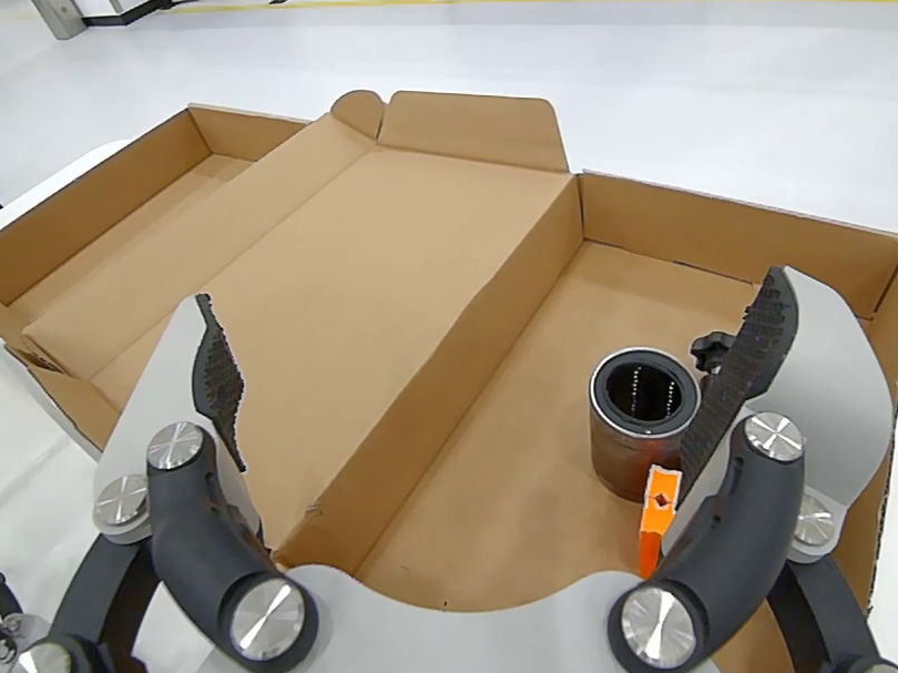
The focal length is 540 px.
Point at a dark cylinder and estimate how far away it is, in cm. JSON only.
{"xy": [639, 424], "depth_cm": 24.3}
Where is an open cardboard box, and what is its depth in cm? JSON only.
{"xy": [737, 236], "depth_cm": 35.7}
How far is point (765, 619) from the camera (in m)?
0.237
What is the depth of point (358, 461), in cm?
27.2
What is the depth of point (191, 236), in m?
0.424
